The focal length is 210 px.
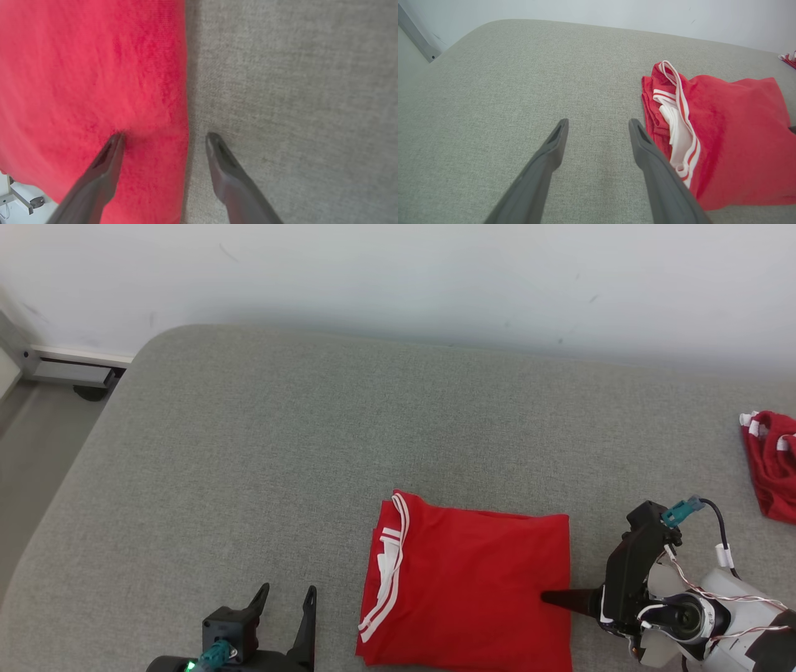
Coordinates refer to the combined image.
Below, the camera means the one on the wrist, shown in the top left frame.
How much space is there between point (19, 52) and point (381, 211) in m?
0.180

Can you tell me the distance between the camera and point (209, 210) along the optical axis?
4.19 inches

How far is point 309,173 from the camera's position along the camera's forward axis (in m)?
0.081

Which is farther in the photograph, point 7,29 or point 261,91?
point 7,29

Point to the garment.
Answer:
(69, 69)

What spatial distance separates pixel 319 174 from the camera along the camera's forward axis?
8.0 cm

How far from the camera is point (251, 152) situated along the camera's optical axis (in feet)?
0.289

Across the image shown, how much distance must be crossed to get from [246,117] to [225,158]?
0.018 meters

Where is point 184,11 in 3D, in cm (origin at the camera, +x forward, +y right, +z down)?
(8.2, -0.6, -3.9)

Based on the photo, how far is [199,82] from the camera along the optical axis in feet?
0.290

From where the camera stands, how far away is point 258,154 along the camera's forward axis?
0.087 metres

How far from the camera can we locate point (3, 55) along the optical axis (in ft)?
0.371

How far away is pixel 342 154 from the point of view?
75 millimetres

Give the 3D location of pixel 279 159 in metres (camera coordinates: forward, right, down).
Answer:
(0.084, 0.030, 0.018)

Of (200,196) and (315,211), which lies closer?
(315,211)

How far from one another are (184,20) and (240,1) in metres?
0.021

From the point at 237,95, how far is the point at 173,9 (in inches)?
1.59
